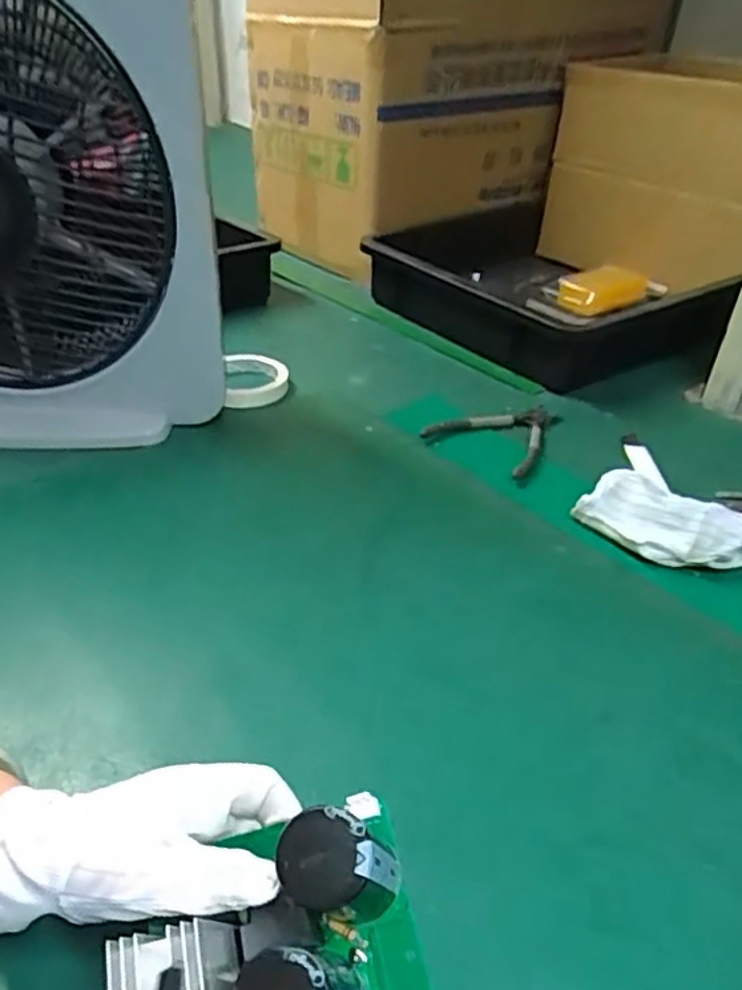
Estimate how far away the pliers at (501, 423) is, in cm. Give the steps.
Opposite edges: (422, 429), (532, 477)
Physical span parallel to the image plane ≈ 11.4 cm
Span in pixels = √((532 − 422)² + (477 − 429)²) = 120 px
Focal length ≈ 750 px
Depth = focal length × physical span / span in pixels = 750 × 11.4 / 120 = 71.2 cm
